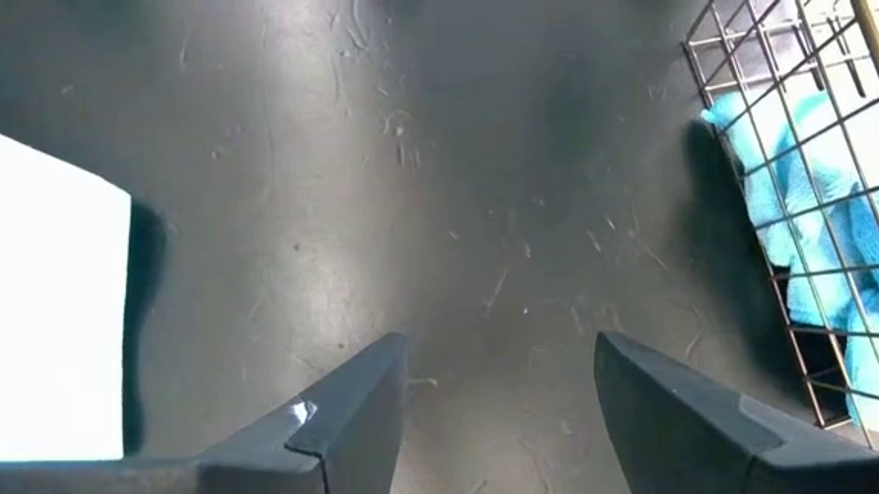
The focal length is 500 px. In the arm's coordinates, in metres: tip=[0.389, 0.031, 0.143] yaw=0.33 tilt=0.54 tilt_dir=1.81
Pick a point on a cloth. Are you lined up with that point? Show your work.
Cloth: at (853, 243)
Where the gripper would land: (474, 362)
Error right in the image ≈ 0.177 m
Error up in the image ≈ 0.055 m
Image right, in the arm's axes = (cos(yaw), sin(yaw)) = (cos(0.33), sin(0.33)) = (0.946, 0.324)
Image up, in the arm's axes = (-sin(yaw), cos(yaw)) = (-0.324, 0.946)
Move = error right × image right + error up × image up = 0.177 × (0.946, 0.324) + 0.055 × (-0.324, 0.946) = (0.150, 0.109) m
Goal = tip + move = (0.389, 0.031) + (0.150, 0.109) = (0.539, 0.140) m
Length of the move = √(0.150² + 0.109²) = 0.185 m
Lined up (within 0.02 m)? 0.185 ≥ 0.02, so no
